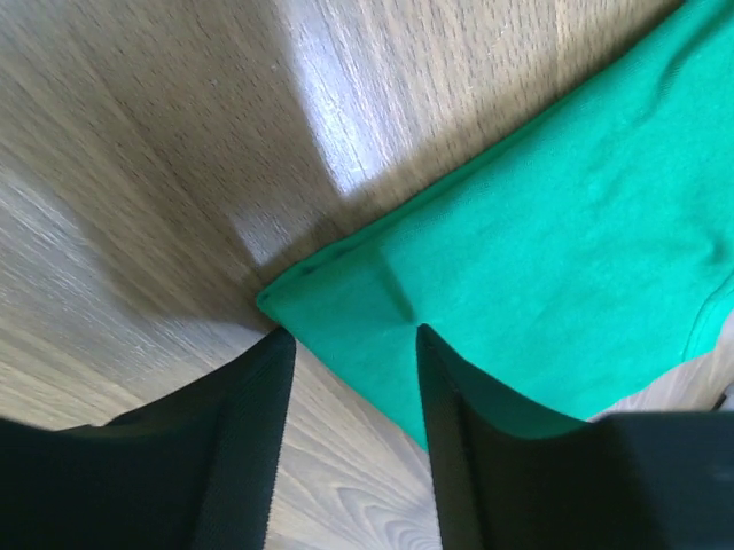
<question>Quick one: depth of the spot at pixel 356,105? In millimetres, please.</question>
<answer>about 109 millimetres</answer>
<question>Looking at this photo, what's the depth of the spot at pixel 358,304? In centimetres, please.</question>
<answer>about 14.4 centimetres</answer>
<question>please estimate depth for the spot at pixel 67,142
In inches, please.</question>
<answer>about 3.6 inches</answer>
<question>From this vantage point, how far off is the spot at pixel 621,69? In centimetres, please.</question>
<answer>about 12.6 centimetres</answer>
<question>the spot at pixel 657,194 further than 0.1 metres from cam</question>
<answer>yes</answer>
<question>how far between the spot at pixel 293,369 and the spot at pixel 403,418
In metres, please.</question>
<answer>about 0.069 metres</answer>
